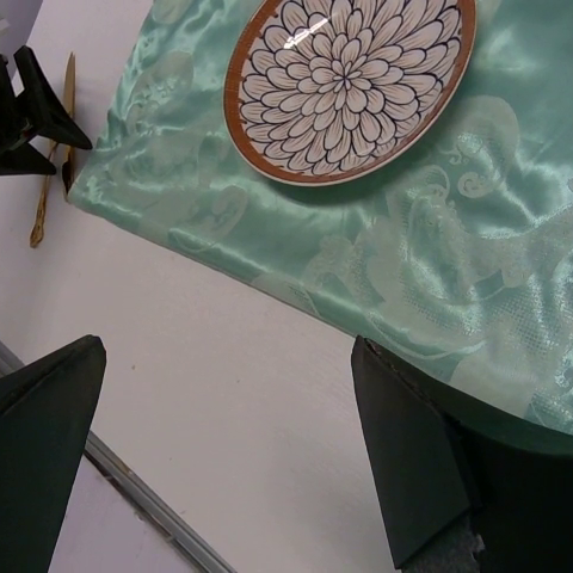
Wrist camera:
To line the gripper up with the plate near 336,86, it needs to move 78 mm right.
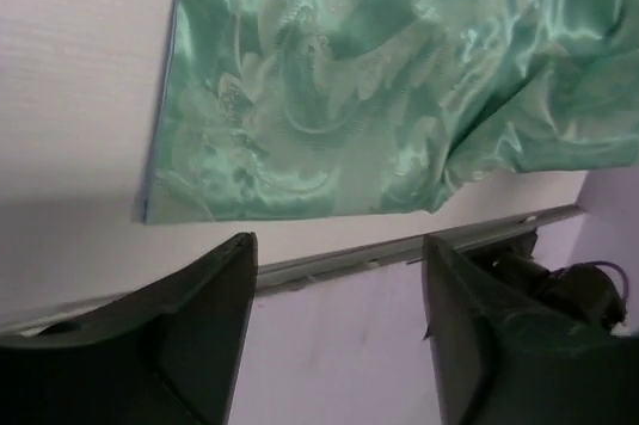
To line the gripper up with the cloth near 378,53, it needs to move 21 mm right.
